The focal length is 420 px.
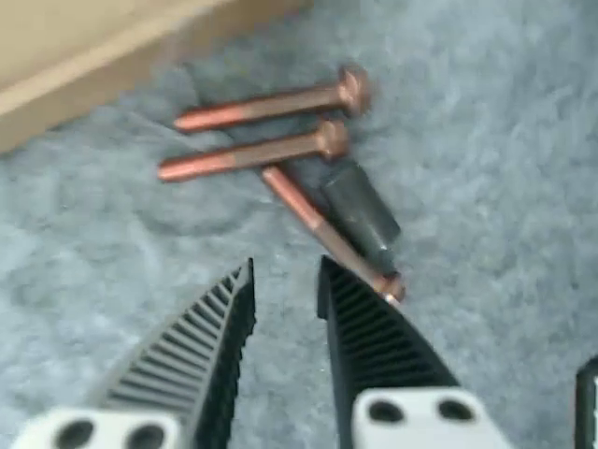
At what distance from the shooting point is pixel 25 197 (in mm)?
170

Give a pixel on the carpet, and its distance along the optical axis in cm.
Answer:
(486, 113), 16.4 cm

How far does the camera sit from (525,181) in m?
0.169

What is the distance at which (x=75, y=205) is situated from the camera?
0.170 meters

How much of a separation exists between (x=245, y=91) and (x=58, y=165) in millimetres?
79

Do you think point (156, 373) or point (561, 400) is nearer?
point (156, 373)

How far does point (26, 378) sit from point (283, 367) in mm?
110

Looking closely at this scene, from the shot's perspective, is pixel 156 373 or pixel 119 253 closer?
pixel 156 373

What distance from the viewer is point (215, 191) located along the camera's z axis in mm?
168

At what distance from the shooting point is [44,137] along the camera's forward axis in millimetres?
164

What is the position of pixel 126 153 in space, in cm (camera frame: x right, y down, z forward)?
(-6.5, -2.7, 16.6)

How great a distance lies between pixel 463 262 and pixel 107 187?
0.482 feet

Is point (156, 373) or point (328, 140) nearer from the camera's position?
point (156, 373)

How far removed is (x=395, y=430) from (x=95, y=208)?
14.3 centimetres

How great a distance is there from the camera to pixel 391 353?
9.3 centimetres

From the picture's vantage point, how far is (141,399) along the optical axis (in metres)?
0.083

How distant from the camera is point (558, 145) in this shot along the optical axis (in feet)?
0.546

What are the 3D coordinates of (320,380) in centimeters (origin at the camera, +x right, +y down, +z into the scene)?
(1.2, 6.7, 18.1)
